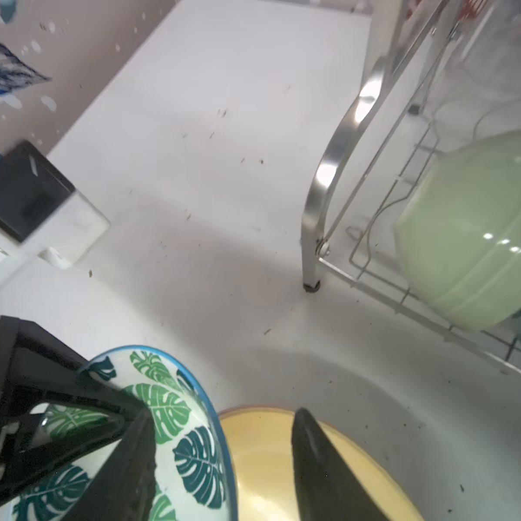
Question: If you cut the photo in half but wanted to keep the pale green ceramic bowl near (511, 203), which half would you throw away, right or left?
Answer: left

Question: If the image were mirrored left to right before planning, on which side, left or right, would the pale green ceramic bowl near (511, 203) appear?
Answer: left

